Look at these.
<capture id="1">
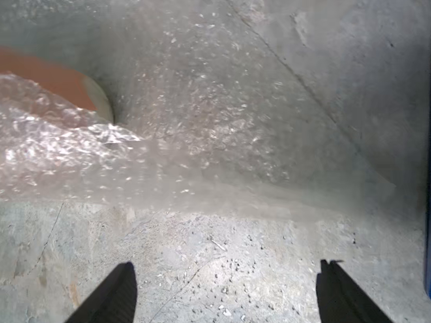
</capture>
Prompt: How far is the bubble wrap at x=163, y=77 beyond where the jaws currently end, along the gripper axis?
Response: About 15.3 centimeters, forward only.

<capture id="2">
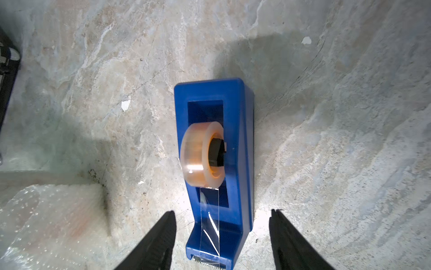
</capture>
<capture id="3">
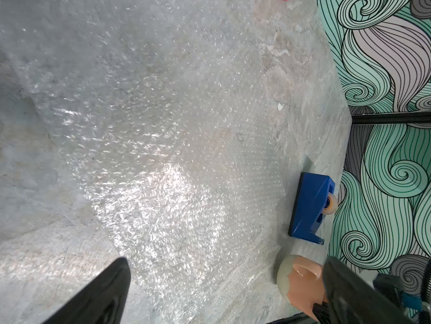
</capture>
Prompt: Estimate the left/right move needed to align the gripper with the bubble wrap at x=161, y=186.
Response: That's 7.1 centimeters left.

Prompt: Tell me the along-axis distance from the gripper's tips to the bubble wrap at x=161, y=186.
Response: 11.5 centimeters or so.

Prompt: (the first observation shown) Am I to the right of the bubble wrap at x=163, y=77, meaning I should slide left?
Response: yes

